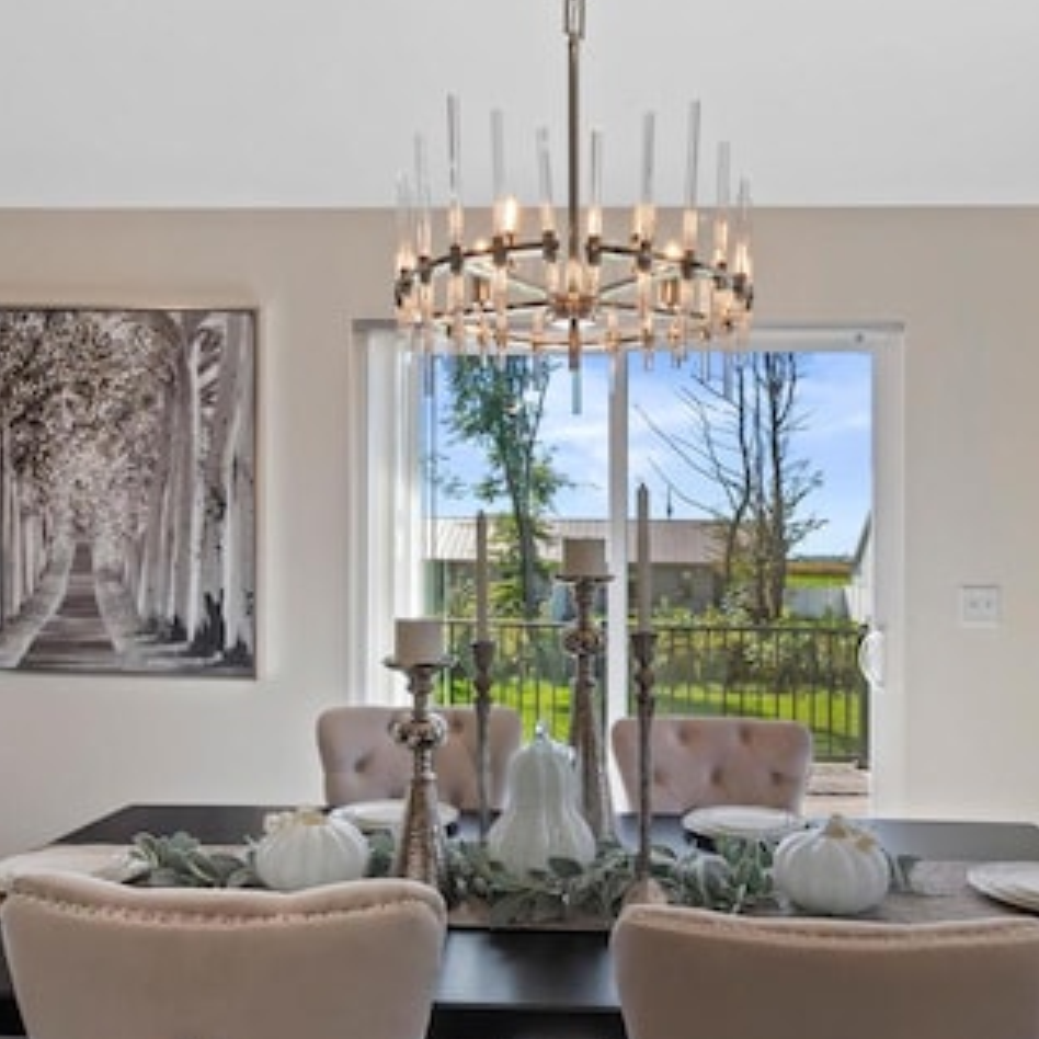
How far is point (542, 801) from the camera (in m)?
1.75
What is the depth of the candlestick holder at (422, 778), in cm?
169.6
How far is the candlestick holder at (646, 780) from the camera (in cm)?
164.4
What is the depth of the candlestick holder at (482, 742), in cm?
183.4
